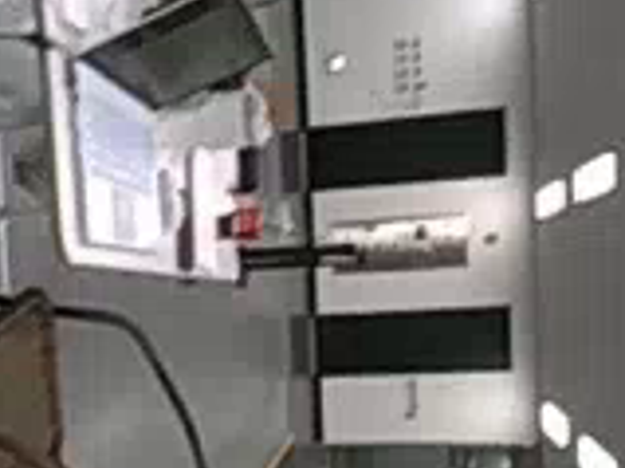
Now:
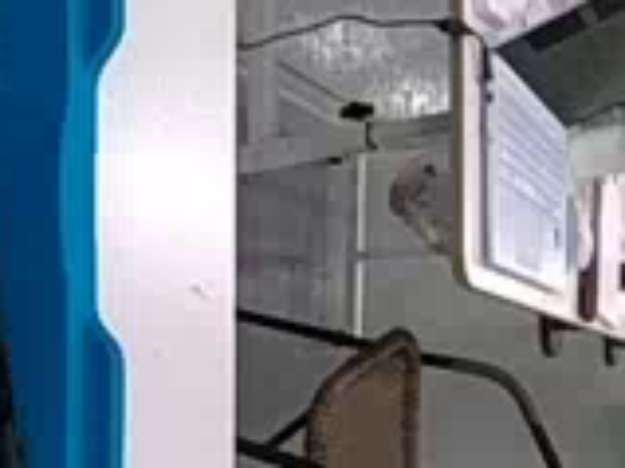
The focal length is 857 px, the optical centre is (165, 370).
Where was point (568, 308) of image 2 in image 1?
[167, 264]
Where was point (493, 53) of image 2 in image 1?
[76, 60]
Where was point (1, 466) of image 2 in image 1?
out of view
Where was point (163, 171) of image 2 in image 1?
out of view
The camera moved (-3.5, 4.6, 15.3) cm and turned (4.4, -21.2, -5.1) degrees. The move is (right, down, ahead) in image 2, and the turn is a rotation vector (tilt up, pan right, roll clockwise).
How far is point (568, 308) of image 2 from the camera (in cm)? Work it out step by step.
Same point in image 1: (167, 264)
Lens distortion: small
Without the rotation = (167, 264) rotated by (-4.4, 21.2, 5.1) degrees = (506, 341)
Shift in x = 506 - 568 = -62 px
Pixels from centre = 506 - 165 = 341 px
Depth = (focal length * move right - pixels from centre * move ahead) / shift = (857 * (-3.5) - 341 * 15.3) / (-62) = (-2999.5 - 5217.3) / (-62) = -8216.8 / (-62) = 132.5 cm
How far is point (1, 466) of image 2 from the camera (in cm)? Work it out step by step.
Same point in image 1: out of view, so can't triangulate
Depth by eye ≈ 23.7 cm
